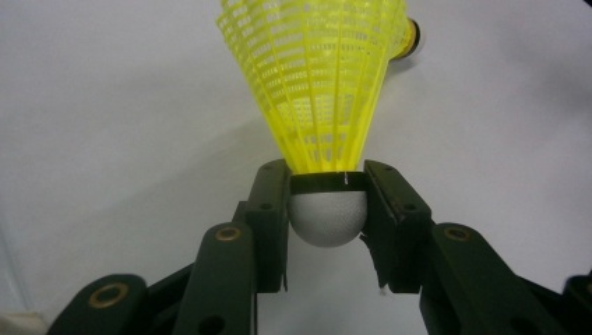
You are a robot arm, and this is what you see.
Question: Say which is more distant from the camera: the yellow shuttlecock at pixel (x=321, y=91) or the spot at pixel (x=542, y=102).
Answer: The spot at pixel (x=542, y=102).

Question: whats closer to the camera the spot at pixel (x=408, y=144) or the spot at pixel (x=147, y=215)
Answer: The spot at pixel (x=147, y=215).

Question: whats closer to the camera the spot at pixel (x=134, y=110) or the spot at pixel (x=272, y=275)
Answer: The spot at pixel (x=272, y=275).

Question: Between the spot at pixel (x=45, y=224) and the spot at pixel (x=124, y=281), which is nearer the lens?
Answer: The spot at pixel (x=124, y=281).

